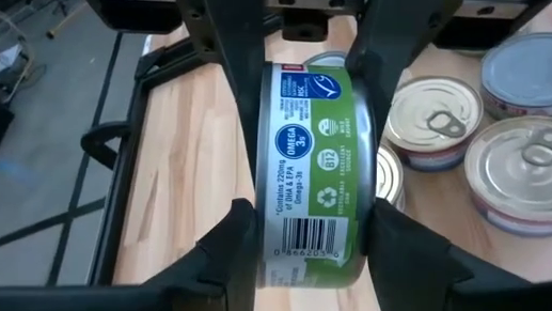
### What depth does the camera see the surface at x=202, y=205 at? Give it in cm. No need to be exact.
Approx. 42 centimetres

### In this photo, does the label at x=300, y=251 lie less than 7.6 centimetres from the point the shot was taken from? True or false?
False

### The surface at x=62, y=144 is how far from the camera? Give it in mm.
Approx. 2516 millimetres

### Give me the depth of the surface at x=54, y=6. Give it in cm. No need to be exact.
Approx. 443 centimetres

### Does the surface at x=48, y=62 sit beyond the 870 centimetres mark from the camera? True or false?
False

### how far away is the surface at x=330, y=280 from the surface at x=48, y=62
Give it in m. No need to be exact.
Approx. 4.39 metres

